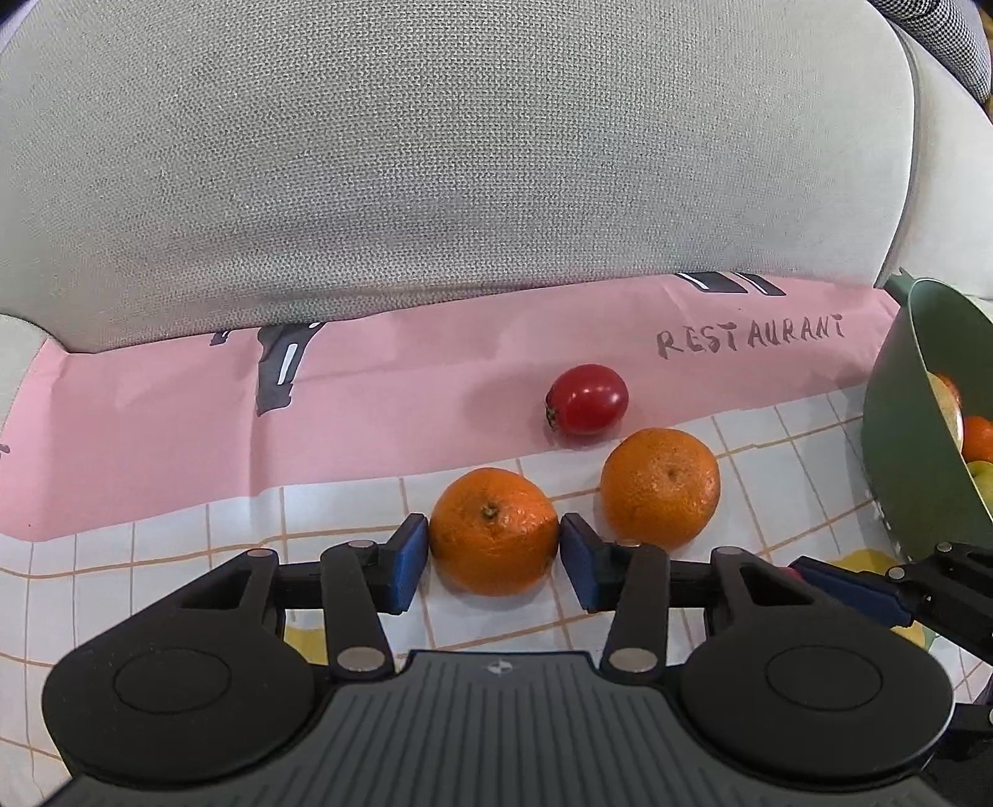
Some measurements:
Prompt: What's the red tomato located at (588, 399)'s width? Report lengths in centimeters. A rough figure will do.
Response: 4 centimeters

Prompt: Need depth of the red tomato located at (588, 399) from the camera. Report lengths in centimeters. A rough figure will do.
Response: 19 centimeters

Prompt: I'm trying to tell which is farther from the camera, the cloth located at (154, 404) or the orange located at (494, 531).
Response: the cloth

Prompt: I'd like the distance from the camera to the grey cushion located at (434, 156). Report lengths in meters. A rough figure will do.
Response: 0.21 meters

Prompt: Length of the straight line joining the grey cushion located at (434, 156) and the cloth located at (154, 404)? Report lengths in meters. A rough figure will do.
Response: 0.20 meters

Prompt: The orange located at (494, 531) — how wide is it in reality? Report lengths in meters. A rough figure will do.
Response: 0.04 meters

